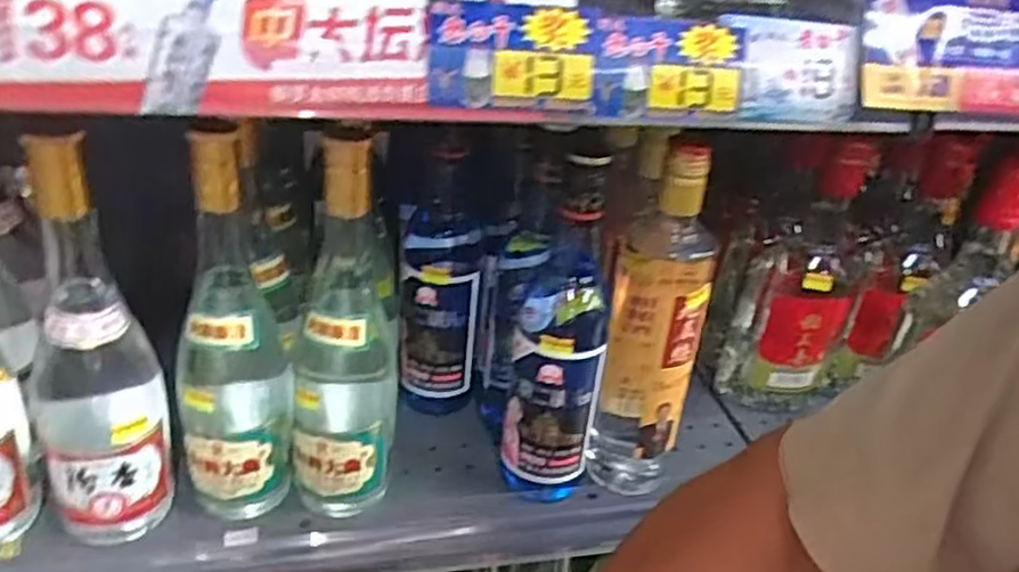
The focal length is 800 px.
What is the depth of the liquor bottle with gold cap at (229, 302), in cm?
51.3
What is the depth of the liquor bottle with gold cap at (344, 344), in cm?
52.4
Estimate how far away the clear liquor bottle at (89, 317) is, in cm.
47.5
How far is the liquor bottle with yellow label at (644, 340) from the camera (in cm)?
56.9
